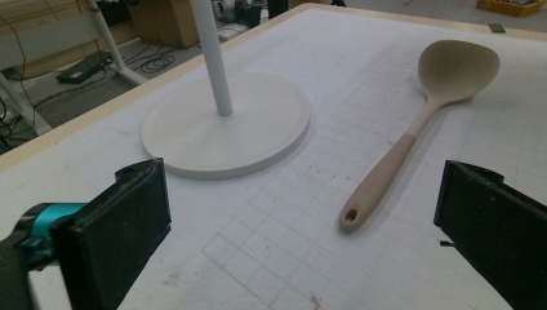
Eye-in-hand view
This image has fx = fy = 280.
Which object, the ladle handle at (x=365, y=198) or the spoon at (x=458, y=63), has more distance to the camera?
the spoon
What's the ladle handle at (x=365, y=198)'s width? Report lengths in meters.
0.020 m
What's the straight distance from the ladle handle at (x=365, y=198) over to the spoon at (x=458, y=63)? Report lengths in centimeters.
25.2 cm
